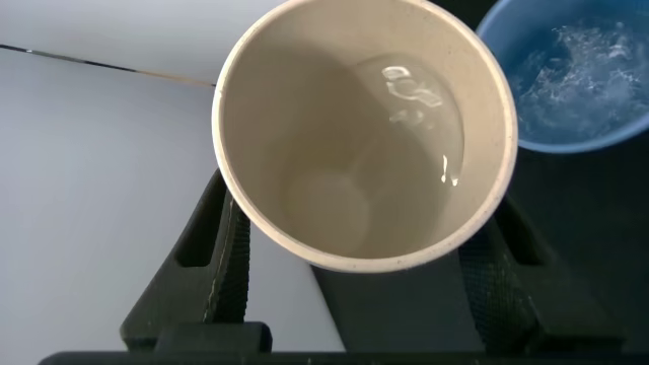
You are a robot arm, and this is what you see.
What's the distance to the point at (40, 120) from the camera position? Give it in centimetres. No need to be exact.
31

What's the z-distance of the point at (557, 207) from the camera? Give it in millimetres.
223

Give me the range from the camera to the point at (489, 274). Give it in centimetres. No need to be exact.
8

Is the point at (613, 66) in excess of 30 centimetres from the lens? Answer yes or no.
No

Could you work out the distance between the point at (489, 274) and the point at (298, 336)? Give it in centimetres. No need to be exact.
31

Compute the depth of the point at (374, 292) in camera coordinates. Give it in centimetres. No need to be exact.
32

